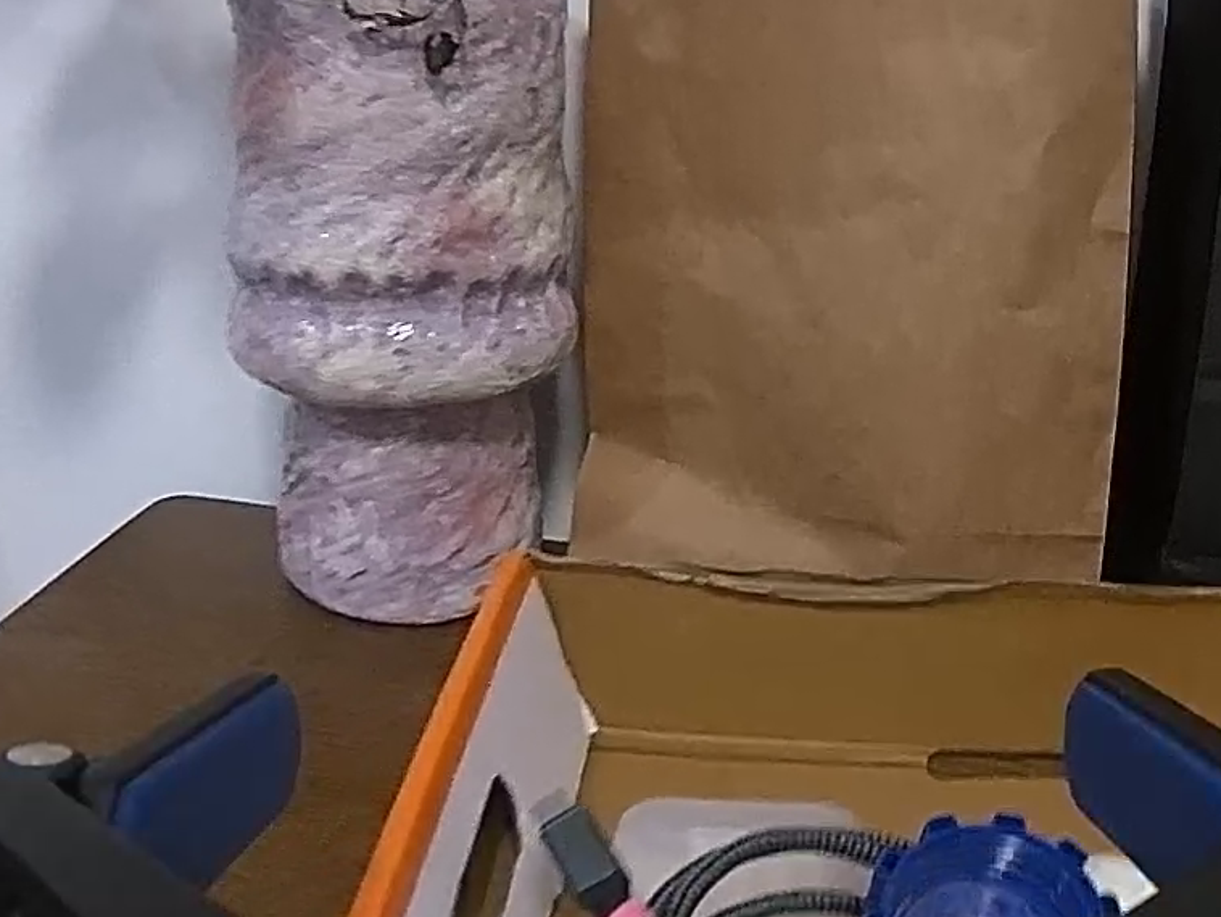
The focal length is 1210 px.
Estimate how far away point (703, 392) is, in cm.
44.9
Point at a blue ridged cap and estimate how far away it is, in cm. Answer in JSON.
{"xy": [973, 904], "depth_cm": 21.9}
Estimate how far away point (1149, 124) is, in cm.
43.3
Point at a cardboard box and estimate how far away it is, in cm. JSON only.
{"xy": [632, 687], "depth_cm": 36.8}
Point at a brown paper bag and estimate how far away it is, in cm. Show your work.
Position in the image: (856, 149)
Edges: (584, 132), (1129, 153)
Span in the image = sqrt((1129 - 584)^2 + (153 - 132)^2) = 545 px
Physical span ≈ 20.1 cm
Depth = focal length * physical span / span in the image = 1210 * 20.1 / 545 = 44.6 cm
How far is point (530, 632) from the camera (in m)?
0.34
